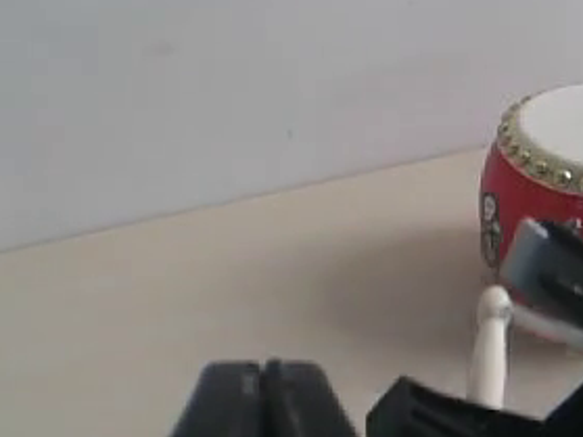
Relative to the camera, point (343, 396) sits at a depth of 0.56 meters.
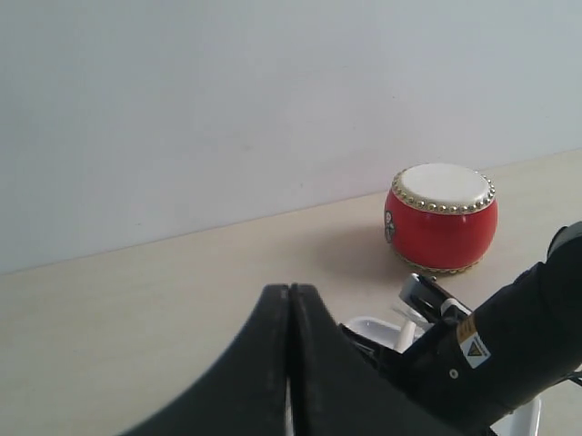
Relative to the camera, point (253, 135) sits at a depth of 0.65 meters.
